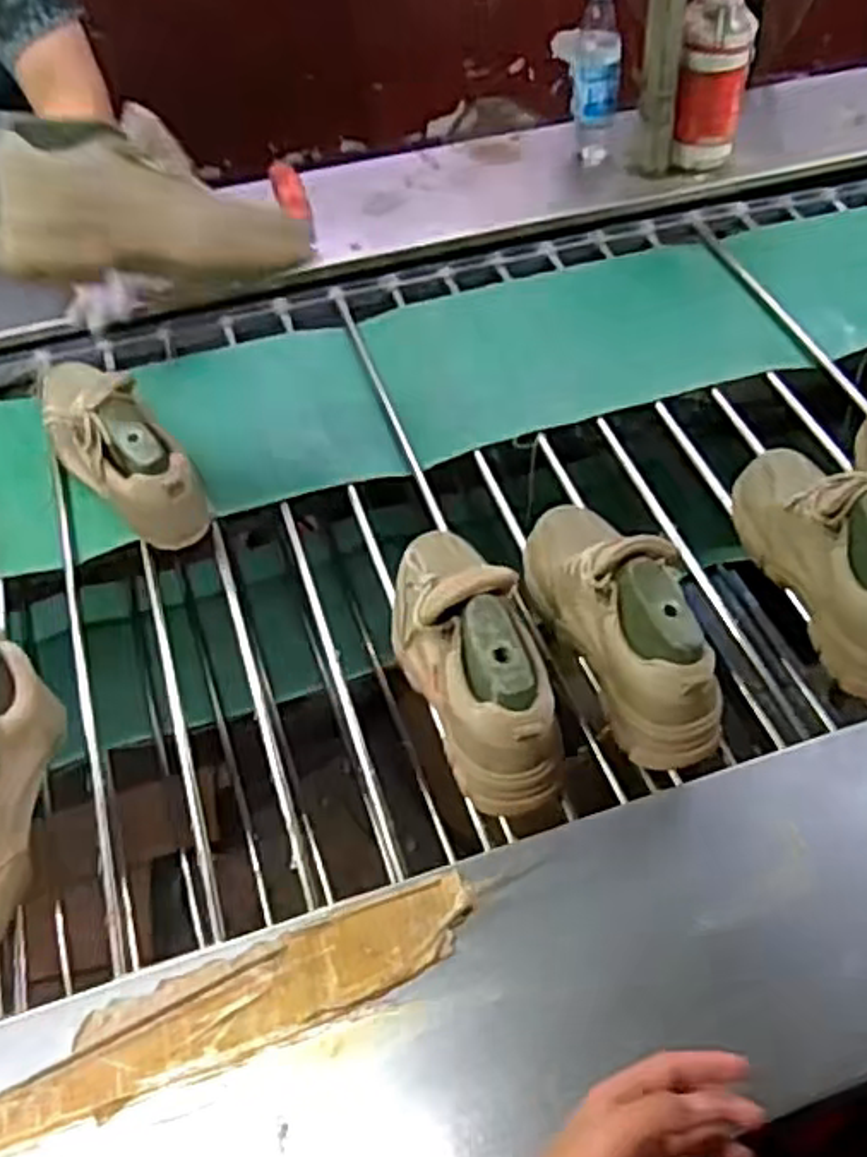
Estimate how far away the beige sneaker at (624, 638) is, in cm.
80.9
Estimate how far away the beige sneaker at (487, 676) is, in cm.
76.1
